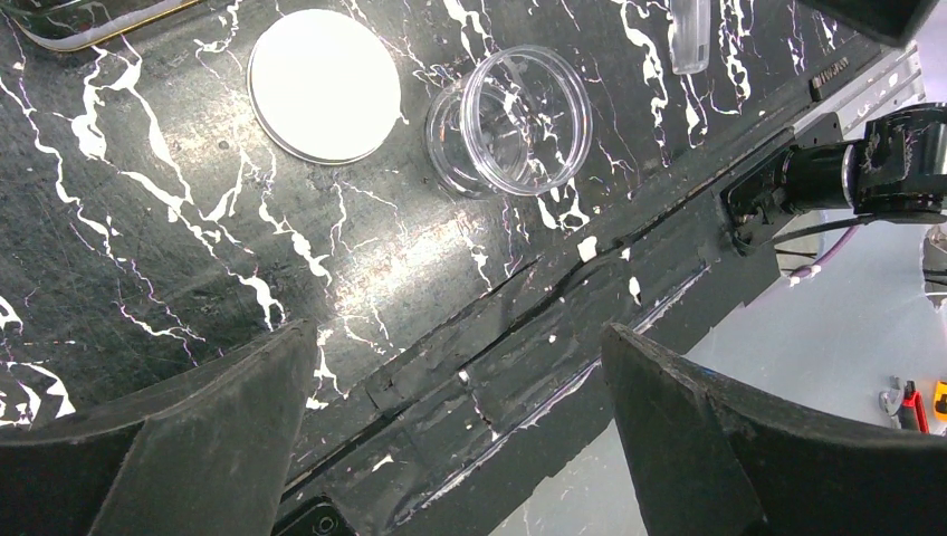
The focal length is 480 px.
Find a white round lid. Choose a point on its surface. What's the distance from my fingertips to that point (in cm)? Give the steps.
Where the fingertips would meet: pixel (457, 330), depth ~ 14.9 cm
White round lid: pixel (321, 69), depth ~ 26.6 cm
Forward = object depth - fingertip depth = 26.6 - 14.9 = 11.7 cm
Right of the fingertips ~ -7.7 cm
Down from the fingertips ~ -13.0 cm
Straight-line distance = sqrt(forward**2 + right**2 + down**2) = sqrt(11.7**2 + (-7.7)**2 + (-13.0)**2) = 19.1 cm
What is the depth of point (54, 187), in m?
0.23
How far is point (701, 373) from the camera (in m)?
0.10
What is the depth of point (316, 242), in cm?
28.2
